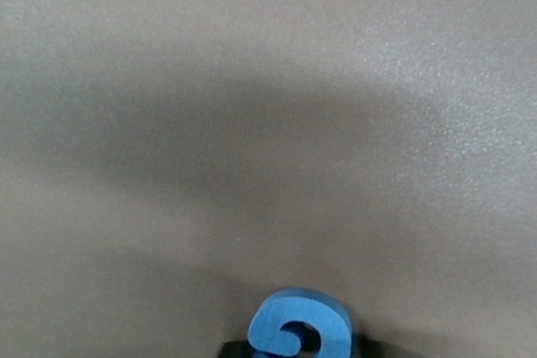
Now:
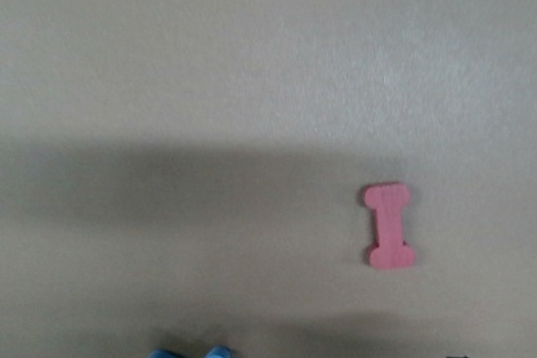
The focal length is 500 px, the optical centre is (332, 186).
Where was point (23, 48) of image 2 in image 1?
[33, 282]
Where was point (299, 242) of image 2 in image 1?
out of view
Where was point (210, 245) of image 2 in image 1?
out of view
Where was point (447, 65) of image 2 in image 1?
out of view
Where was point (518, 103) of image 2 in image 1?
out of view
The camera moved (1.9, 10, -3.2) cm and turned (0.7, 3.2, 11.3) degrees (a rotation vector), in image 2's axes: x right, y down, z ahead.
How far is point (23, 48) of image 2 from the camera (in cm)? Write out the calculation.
In image 1: (33, 282)
Lens distortion: small
With the camera's turn undone = (33, 282) rotated by (-0.7, -3.2, -11.3) degrees = (19, 354)
Disparity in y = 354 - 48 = 306 px
Pixels from centre = 354 - 186 = 168 px
Depth = (focal length · move down - pixels from centre · move ahead) / disparity = (500 · 10 - 168 · (-3.2)) / 306 = (5000 - (-537.6)) / 306 = 5537.6 / 306 = 18.1 cm
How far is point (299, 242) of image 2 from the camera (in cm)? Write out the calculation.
In image 1: out of view, so can't triangulate
Estimated depth ≈ 19.2 cm
